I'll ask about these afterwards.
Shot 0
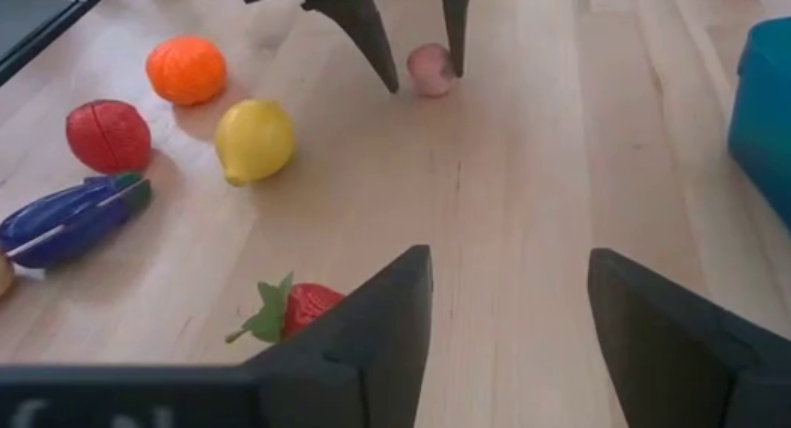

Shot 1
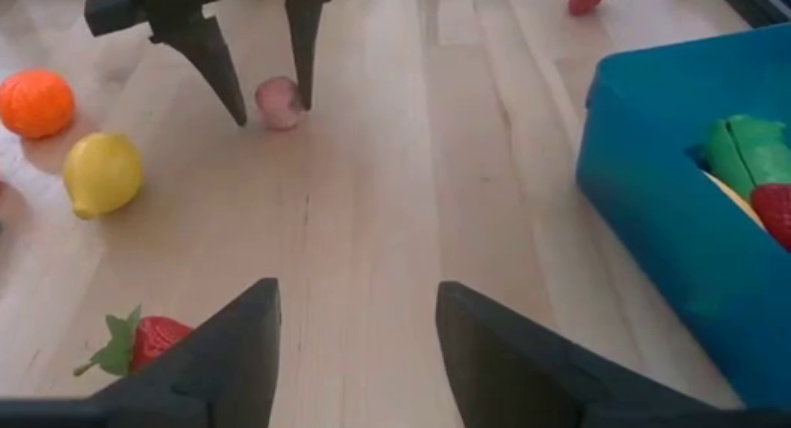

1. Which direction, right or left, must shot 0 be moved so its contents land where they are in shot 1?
left
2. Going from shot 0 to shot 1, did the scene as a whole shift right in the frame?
no
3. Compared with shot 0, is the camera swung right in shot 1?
yes
